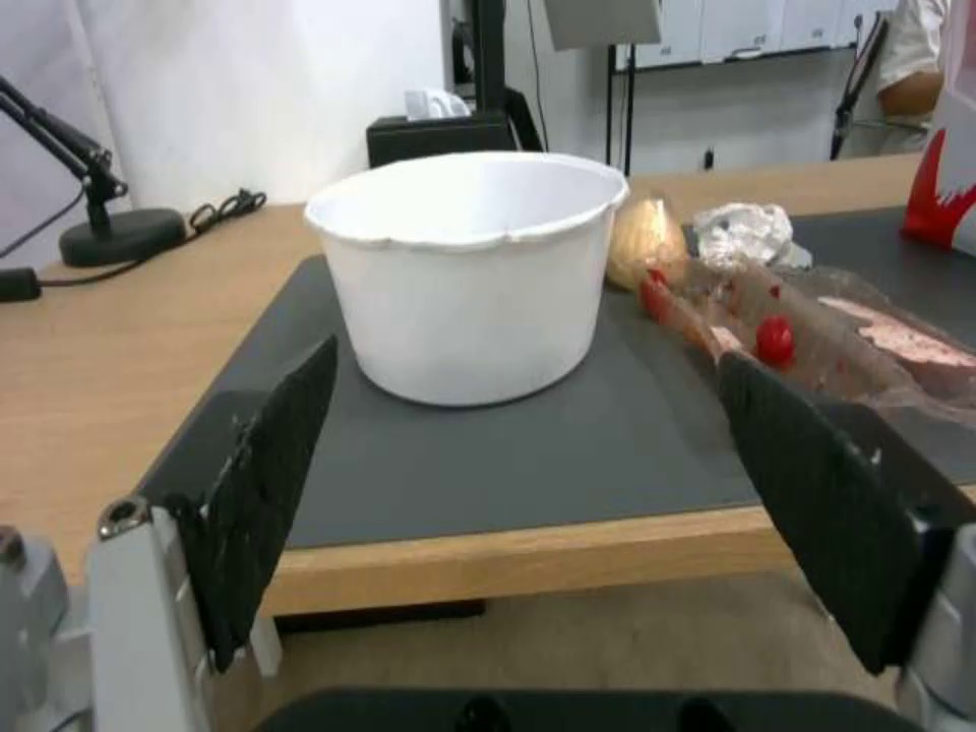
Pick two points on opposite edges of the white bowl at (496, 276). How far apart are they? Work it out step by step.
Real size ≈ 17.5 cm
Opposite edges: (336, 289), (603, 268)
Apparent size = √((603 - 336)² + (289 - 268)²) = 268 px
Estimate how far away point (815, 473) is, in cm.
8.9
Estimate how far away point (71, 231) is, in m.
0.640
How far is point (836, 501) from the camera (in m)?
0.085
